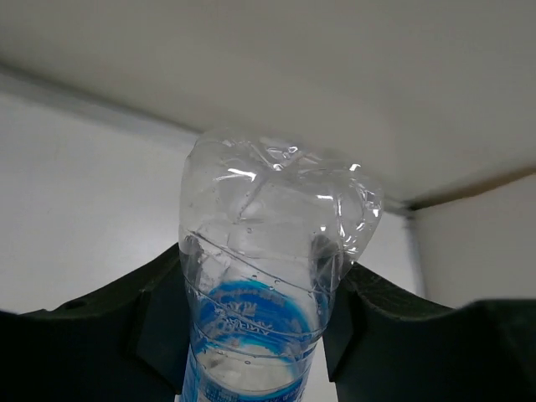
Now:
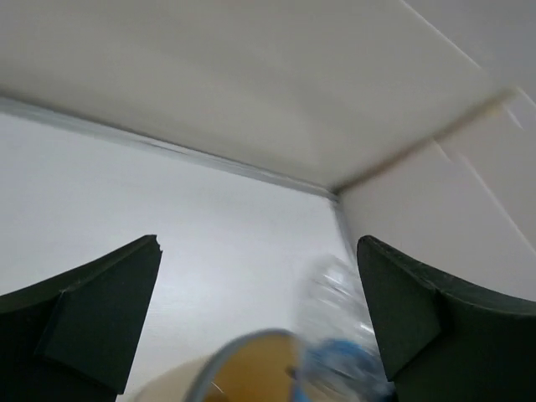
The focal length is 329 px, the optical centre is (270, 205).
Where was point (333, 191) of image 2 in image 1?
[410, 206]
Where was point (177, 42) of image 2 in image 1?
[247, 33]
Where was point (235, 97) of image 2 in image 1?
[311, 101]
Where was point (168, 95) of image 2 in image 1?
[232, 95]
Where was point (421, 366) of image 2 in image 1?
on the gripper
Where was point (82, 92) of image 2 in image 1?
[135, 86]
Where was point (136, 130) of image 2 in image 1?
[192, 128]
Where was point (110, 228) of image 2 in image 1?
[152, 249]
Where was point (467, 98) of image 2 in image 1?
out of view
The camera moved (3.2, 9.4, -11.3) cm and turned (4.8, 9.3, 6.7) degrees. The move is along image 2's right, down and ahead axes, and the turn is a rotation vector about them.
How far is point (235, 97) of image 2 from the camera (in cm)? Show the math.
In image 1: (311, 101)
Lens distortion: small
Corrected for the turn = (311, 101) rotated by (-4.8, -9.3, -6.7) degrees = (247, 130)
Shift in y = 130 - 97 = 33 px
Pixels from centre = 130 - 205 = -75 px
Depth = (focal length · move down - pixels from centre · move ahead) / shift = (329 · 9.4 - (-75) · (-11.3)) / 33 = (3092.6 - 847.5) / 33 = 2245.1 / 33 = 68.0 cm
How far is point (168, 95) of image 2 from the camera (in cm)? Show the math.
In image 1: (232, 95)
Lens distortion: small
Corrected for the turn = (232, 95) rotated by (-4.8, -9.3, -6.7) degrees = (167, 130)
Shift in y = 130 - 95 = 35 px
Pixels from centre = 130 - 205 = -75 px
Depth = (focal length · move down - pixels from centre · move ahead) / shift = (329 · 9.4 - (-75) · (-11.3)) / 35 = (3092.6 - 847.5) / 35 = 2245.1 / 35 = 64.1 cm
